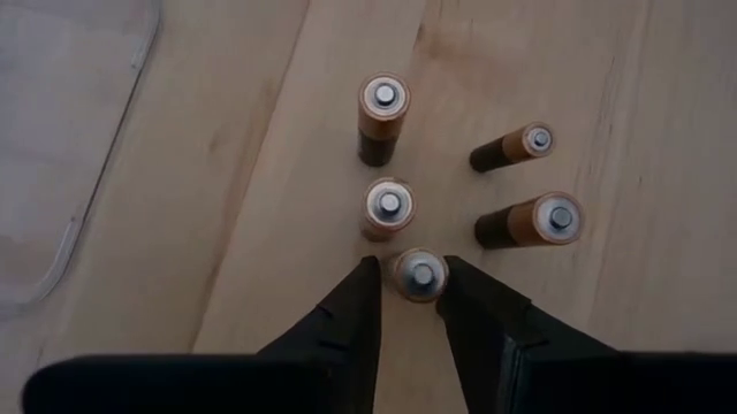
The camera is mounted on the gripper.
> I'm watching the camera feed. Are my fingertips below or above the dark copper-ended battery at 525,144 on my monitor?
The fingertips appear below the dark copper-ended battery at 525,144 in the image.
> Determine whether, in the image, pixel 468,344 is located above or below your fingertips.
Pixel 468,344 appears below the fingertips in the image.
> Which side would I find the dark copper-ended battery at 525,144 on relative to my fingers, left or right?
Going by the photo, right.
